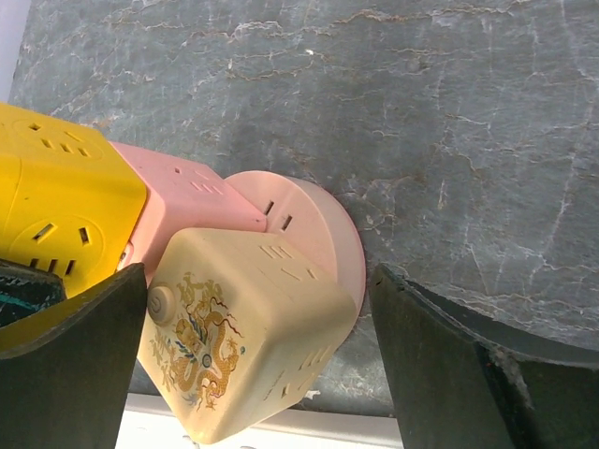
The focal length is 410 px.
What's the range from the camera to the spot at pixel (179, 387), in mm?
130 mm
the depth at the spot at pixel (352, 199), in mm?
200 mm
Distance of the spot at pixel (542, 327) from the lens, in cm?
15.5 cm
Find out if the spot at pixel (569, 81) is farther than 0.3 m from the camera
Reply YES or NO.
NO
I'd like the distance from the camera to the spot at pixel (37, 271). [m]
0.124 m
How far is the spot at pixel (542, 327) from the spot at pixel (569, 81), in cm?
9.1 cm
